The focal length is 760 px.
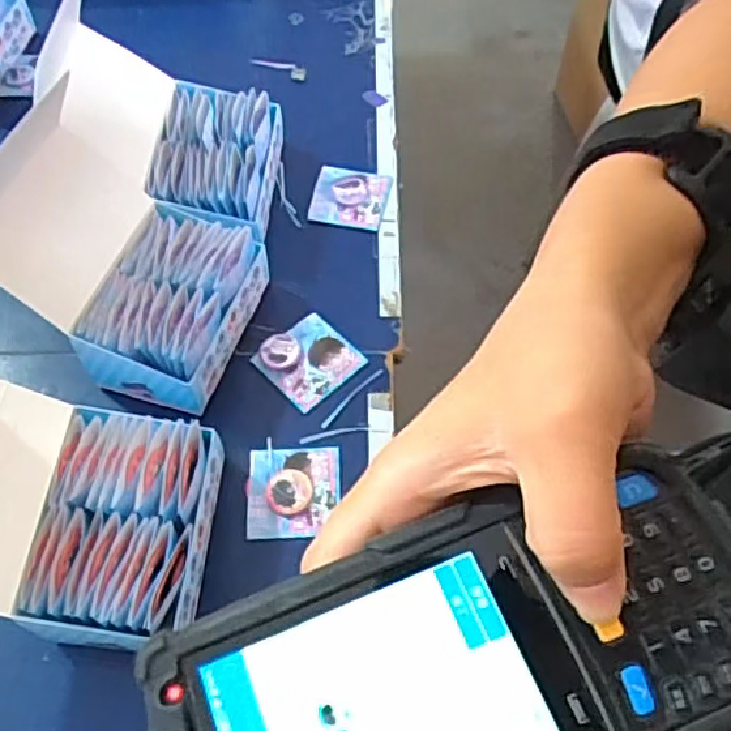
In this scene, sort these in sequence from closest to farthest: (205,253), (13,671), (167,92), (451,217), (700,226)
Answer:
(700,226)
(13,671)
(205,253)
(167,92)
(451,217)

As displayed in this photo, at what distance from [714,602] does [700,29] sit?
21.7 centimetres

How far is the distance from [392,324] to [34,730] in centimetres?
39.6

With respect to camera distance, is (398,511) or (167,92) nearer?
(398,511)

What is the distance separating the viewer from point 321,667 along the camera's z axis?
0.187m

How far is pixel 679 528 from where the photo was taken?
0.194m

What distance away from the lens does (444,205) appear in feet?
5.267

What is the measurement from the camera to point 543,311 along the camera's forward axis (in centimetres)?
20.5

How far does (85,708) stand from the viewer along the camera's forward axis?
48.0cm

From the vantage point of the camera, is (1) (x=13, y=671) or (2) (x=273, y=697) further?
(1) (x=13, y=671)

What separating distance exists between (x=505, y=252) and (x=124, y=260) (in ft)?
3.739

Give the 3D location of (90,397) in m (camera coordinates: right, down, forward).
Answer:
(-0.224, 0.026, 0.603)

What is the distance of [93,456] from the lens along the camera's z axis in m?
0.505

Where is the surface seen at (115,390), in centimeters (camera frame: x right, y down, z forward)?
(-20.2, 2.1, 59.8)

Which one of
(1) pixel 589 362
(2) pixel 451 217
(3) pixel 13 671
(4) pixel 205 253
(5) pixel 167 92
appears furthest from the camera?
(2) pixel 451 217

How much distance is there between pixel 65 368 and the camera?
0.611m

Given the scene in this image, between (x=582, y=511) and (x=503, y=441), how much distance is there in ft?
0.092

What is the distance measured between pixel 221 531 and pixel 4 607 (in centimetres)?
15.2

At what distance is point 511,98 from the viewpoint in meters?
1.787

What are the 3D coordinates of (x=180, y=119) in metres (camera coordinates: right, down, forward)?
(-0.167, -0.222, 0.674)

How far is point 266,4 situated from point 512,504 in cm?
81.9

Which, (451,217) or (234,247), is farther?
(451,217)

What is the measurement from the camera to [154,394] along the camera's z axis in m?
0.580
